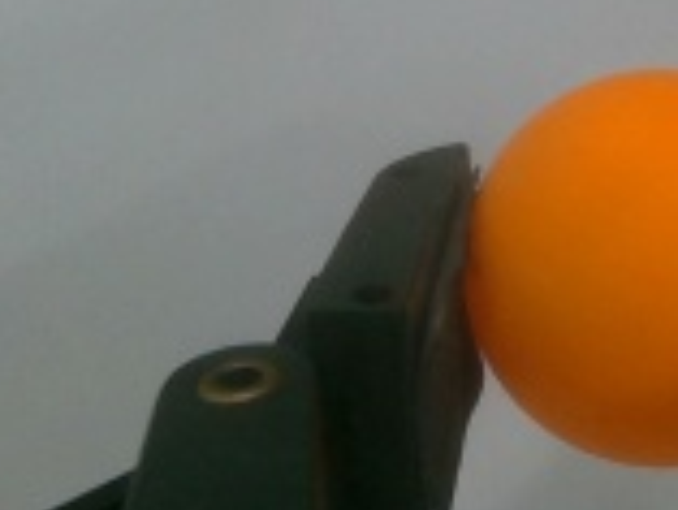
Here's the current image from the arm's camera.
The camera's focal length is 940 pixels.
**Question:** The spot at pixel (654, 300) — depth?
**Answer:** 71 mm

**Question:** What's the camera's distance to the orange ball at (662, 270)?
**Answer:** 70 mm

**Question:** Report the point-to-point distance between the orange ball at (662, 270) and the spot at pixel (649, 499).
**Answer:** 127 mm

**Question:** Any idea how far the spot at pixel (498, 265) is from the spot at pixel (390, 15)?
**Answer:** 167 mm

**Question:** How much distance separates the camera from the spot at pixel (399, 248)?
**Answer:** 82 mm

